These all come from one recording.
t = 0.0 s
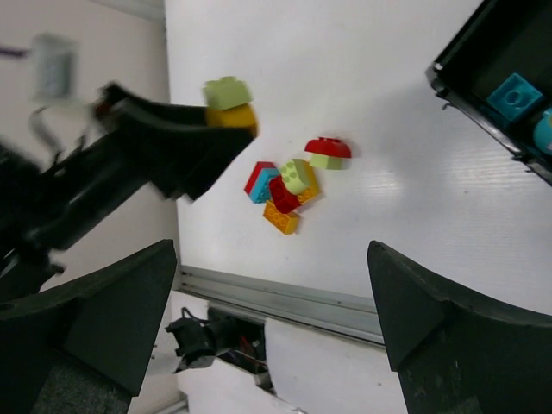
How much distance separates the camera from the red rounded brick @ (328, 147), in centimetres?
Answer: The red rounded brick @ (328, 147) sits about 46.6 cm away.
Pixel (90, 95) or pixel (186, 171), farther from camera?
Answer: My answer is pixel (90, 95).
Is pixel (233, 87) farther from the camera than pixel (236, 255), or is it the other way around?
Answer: My answer is pixel (236, 255).
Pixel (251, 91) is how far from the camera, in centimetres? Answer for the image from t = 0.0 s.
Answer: 63.1 cm from the camera.
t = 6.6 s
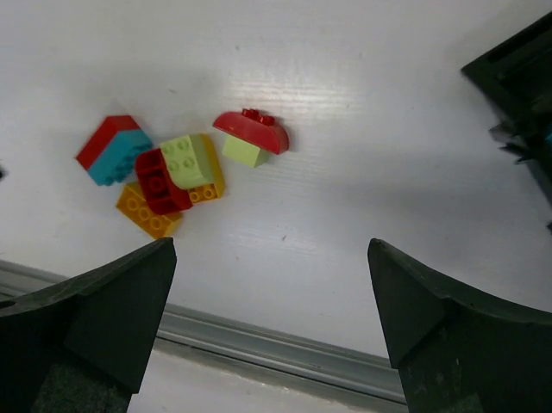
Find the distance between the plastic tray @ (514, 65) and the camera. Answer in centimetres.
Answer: It's about 21.1 cm away.
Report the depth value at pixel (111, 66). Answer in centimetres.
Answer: About 33.6 cm from the camera.
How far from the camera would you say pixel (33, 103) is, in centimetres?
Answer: The camera is 37.5 cm from pixel (33, 103).
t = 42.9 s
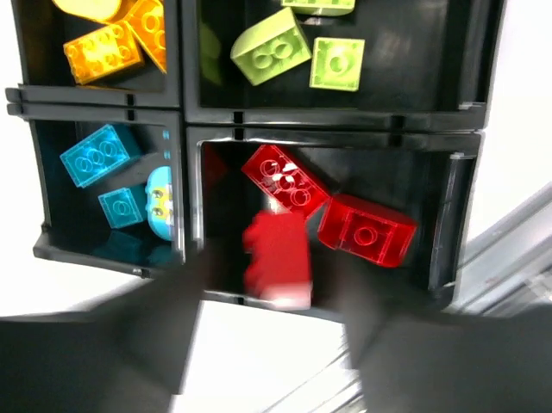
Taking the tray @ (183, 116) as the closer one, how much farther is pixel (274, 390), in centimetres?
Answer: Estimated 13.3 cm.
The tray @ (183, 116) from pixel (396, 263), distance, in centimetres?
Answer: Roughly 16.9 cm.
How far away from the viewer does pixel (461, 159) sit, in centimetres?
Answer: Roughly 20.7 cm from the viewpoint.
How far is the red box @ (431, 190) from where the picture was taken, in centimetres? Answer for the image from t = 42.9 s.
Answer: Estimated at 23.5 cm.
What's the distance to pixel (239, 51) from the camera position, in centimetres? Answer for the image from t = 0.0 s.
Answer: Close to 65.4 cm.
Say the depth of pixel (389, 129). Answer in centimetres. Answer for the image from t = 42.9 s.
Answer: About 17.7 cm.
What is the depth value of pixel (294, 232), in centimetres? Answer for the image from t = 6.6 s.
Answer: Depth: 32.8 cm.
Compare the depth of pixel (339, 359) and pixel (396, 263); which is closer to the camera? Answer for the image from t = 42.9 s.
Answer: Pixel (339, 359) is nearer the lens.
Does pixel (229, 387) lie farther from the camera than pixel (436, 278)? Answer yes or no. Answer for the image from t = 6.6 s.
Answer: yes
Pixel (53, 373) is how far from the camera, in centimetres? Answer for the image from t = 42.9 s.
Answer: The camera is 4.0 cm from pixel (53, 373).
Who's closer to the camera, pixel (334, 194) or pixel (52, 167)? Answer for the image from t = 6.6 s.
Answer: It's pixel (334, 194).
